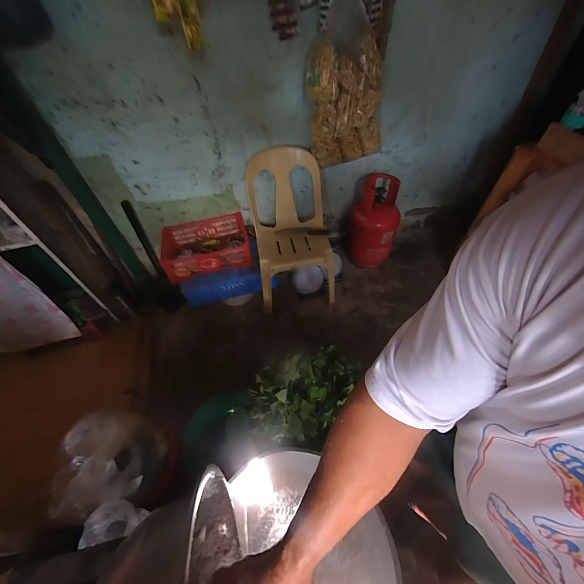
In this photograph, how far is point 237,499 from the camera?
76.1 cm

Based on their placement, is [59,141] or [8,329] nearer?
[59,141]

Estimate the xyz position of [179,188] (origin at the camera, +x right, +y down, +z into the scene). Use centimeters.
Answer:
(-58.3, -53.6, 137.5)

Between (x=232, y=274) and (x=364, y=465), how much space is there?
1199mm

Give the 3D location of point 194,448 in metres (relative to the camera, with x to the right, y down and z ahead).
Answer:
(-0.359, 0.574, 0.974)

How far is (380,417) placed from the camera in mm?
308

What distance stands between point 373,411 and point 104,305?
1.628 m

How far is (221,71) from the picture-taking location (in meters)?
1.070

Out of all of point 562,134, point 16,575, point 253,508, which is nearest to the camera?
point 16,575

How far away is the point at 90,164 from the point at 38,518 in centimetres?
135.6

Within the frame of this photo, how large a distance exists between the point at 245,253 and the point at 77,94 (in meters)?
0.899

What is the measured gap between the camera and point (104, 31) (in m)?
0.948

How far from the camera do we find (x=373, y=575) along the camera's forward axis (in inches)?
24.62

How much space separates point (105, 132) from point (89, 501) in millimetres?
1327

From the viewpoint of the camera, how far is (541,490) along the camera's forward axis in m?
0.223

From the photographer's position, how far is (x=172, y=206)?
4.701 feet

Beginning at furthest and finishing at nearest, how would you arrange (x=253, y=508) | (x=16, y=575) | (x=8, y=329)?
(x=8, y=329) > (x=253, y=508) > (x=16, y=575)

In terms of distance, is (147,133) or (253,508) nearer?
(253,508)

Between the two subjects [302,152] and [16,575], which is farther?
[302,152]

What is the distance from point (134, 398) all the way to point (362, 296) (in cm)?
136.0

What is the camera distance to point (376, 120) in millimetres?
1152

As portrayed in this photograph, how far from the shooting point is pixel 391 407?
302 millimetres

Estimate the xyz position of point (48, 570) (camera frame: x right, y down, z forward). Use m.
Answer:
(-0.464, 0.529, 0.505)
